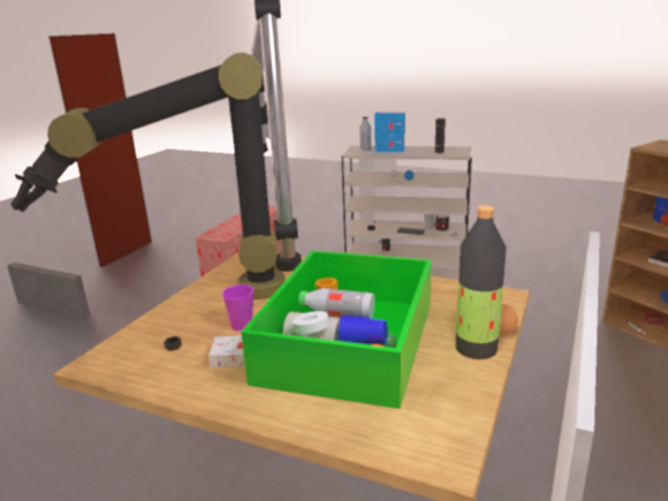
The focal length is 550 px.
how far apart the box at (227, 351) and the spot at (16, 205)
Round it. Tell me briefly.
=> The box at (227, 351) and the spot at (16, 205) sit about 0.6 meters from each other.
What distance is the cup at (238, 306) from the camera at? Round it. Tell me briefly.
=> The cup at (238, 306) lies at roughly 1.2 meters from the camera.
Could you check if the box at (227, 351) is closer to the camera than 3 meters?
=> yes
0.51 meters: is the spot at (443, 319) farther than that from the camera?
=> yes
